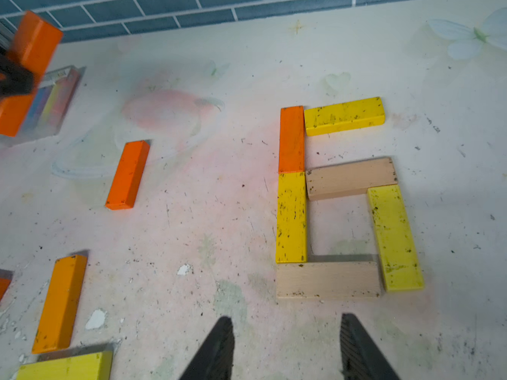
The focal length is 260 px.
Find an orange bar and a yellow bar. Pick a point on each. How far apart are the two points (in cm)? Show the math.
Orange bar: pixel (125, 184), depth ≈ 32.4 cm
Yellow bar: pixel (401, 274), depth ≈ 21.7 cm
Offset in the image plane ≈ 30.6 cm
Depth offset = 32.4 - 21.7 = 10.7 cm
Distance = √(offset in the image plane² + depth offset²) = √(30.6² + 10.7²) = 32.4 cm
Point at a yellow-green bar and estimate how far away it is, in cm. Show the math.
Location: (292, 182)
Edges: (291, 172), (291, 262)
Apparent size = 262 - 172 = 90 px
Physical size ≈ 8.8 cm
Depth = focal length · physical size / apparent size = 260 · 8.8 / 90 = 25.4 cm
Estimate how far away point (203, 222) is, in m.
0.293
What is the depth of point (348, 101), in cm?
32.9
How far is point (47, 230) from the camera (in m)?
0.336
